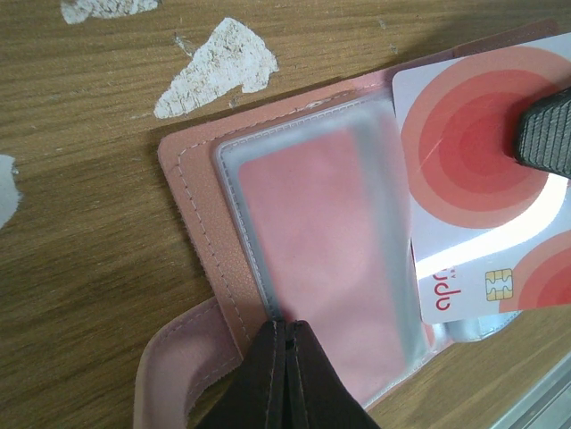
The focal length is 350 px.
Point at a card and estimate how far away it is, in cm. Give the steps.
Position in the image: (492, 216)
Edge pixels: (480, 53), (513, 309)
Span in pixels = sqrt((513 - 480)^2 + (309 - 53)^2) = 258 px
Actual span: about 8.1 cm
Depth = focal length * actual span / span in pixels = 350 * 8.1 / 258 = 11.0 cm
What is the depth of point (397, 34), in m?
0.109
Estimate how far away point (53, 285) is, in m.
0.075
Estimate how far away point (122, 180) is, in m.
0.079
